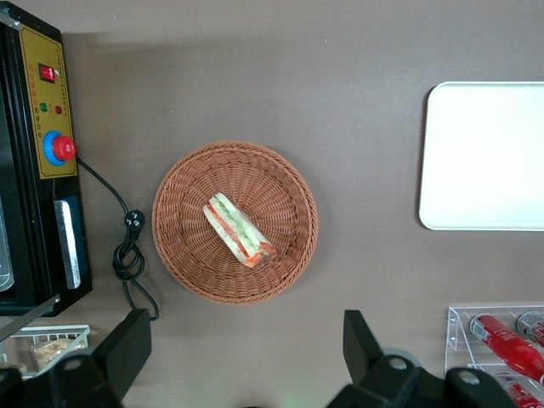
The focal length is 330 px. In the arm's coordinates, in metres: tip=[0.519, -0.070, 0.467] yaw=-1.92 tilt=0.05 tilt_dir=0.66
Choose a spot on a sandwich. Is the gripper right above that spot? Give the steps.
Sandwich: at (239, 230)
Going straight down, the gripper lands at: (276, 202)
Error right in the picture ≈ -0.058 m
Error up in the picture ≈ -0.036 m
Picture right, in the arm's axes = (cos(yaw), sin(yaw)) = (cos(-1.92), sin(-1.92)) = (-0.342, -0.940)
Picture up, in the arm's axes = (-sin(yaw), cos(yaw)) = (0.940, -0.342)
Move = error right × picture right + error up × picture up = -0.058 × (-0.342, -0.940) + (-0.036) × (0.940, -0.342) = (-0.014, 0.067) m
Target = tip + move = (0.519, -0.070) + (-0.014, 0.067) = (0.505, -0.003) m
Distance to move = √((-0.014)² + 0.067²) = 0.068 m
Lined up (within 0.02 m)? 0.068 ≥ 0.02, so no
